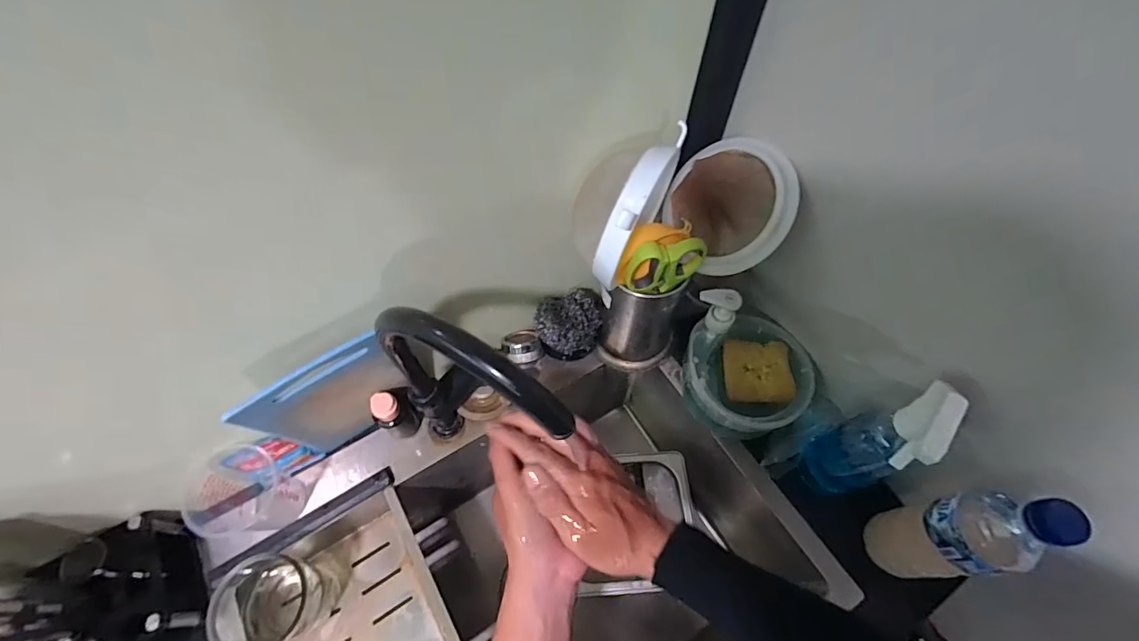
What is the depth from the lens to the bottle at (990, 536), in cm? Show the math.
Opposite edges: (864, 543), (1091, 524)
Real size across the line of sight ≈ 21.0 cm
Size in the image = √((1091 − 864)² + (543 − 524)²) = 228 px
Focal length ≈ 480 px
Depth = focal length × real size / size in the image = 480 × 21.0 / 228 = 44.2 cm
